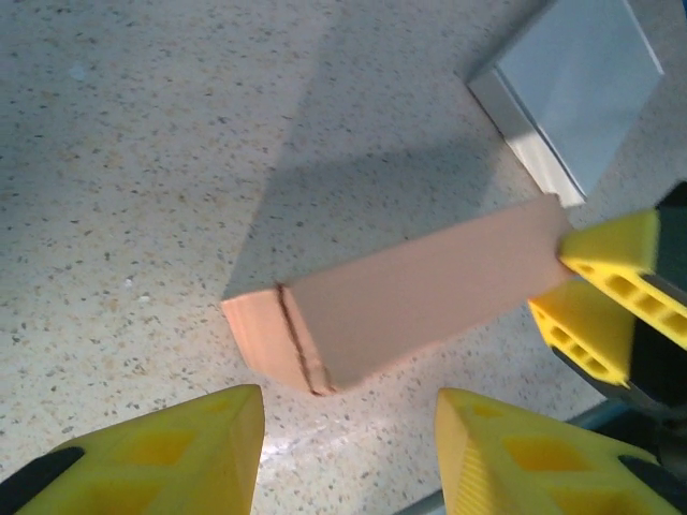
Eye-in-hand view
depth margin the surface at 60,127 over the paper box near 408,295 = 52 millimetres
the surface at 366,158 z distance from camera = 279 millimetres
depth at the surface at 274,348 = 163 millimetres
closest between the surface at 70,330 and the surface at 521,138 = The surface at 70,330
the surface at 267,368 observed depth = 188 millimetres
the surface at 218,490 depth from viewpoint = 66 millimetres
